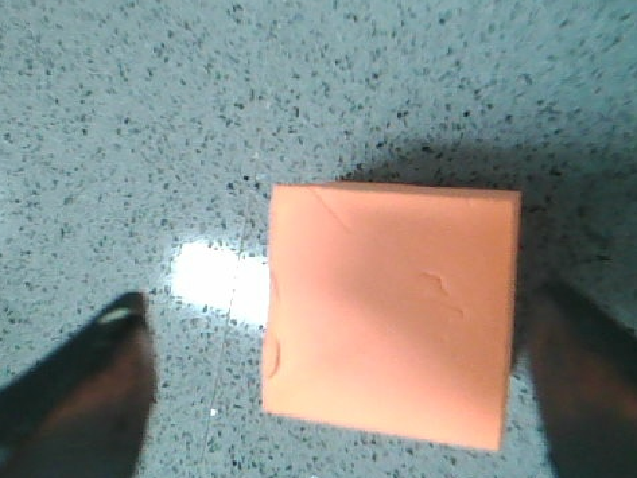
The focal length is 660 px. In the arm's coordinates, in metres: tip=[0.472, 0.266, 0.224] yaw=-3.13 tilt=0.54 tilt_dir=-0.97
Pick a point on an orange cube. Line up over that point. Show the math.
Orange cube: at (392, 304)
Going straight down, the gripper lands at: (415, 301)
Offset right in the picture ≈ -0.005 m
Offset up in the picture ≈ -0.001 m
Picture right, in the arm's axes = (cos(yaw), sin(yaw)) = (cos(-3.13), sin(-3.13)) = (-1.000, -0.012)
Picture up, in the arm's axes = (-sin(yaw), cos(yaw)) = (0.012, -1.000)
Move = offset right · picture right + offset up · picture up = -0.005 · (-1.000, -0.012) + (-0.001) · (0.012, -1.000) = (0.005, 0.001) m
Target = tip + move = (0.472, 0.266) + (0.005, 0.001) = (0.477, 0.267) m
Length of the move = √(0.005² + 0.001²) = 0.005 m
Lined up before moving (within 0.02 m)? 0.005 < 0.02, so yes
